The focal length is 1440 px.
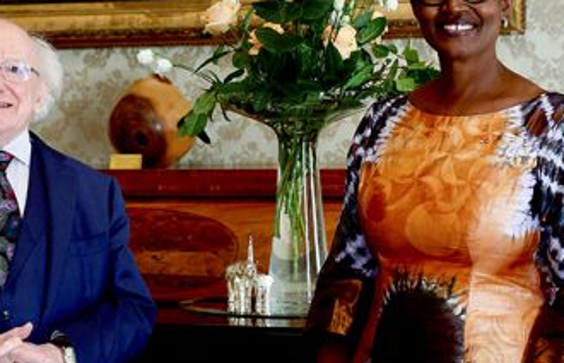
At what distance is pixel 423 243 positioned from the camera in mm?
2051

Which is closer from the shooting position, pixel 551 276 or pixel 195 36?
pixel 551 276

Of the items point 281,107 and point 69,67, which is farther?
point 69,67

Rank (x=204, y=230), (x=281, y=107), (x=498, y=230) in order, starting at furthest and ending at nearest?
1. (x=204, y=230)
2. (x=281, y=107)
3. (x=498, y=230)

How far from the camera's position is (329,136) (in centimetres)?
463

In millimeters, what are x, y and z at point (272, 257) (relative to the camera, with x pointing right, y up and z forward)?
(-22, -179, 3396)

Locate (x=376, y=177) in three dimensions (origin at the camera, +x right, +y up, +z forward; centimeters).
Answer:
(14, 1, 211)

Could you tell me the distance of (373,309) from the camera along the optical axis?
6.93 feet

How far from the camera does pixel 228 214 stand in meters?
4.13

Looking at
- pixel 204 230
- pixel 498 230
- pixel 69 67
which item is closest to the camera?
pixel 498 230

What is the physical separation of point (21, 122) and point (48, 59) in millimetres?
161

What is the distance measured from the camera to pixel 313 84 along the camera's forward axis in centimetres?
325

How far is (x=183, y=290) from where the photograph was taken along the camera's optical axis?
396 centimetres

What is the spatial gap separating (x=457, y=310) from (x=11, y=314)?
2.87 feet

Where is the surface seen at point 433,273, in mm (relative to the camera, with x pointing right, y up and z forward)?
(214, -130, 2046)

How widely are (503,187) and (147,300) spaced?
928 millimetres

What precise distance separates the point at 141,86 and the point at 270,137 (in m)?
0.48

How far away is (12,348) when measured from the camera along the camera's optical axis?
7.87ft

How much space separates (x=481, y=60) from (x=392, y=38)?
8.22 feet

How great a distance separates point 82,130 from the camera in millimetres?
4894

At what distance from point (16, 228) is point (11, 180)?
3.8 inches

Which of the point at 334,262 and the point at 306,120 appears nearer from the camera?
the point at 334,262

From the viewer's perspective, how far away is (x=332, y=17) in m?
3.26
